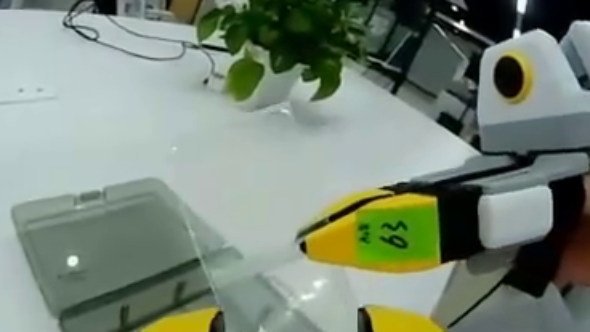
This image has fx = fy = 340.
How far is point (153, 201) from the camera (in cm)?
31.8
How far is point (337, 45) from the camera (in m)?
0.63
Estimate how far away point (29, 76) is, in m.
0.44
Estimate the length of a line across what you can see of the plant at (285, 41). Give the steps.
Real span ≈ 25.1 cm
Edge pixels: (248, 5), (336, 90)
Span in pixels = √((336 - 248)² + (90 - 5)²) = 122 px
